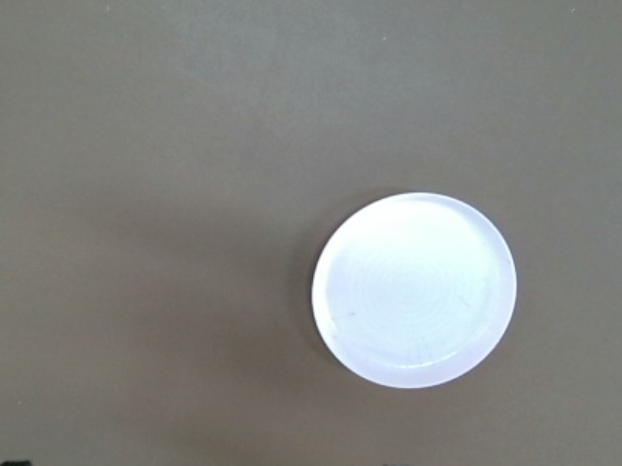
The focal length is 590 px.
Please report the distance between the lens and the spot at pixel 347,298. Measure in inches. 22.1
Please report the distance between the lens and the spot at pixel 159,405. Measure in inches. 22.7
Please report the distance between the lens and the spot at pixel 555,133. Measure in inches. 21.8
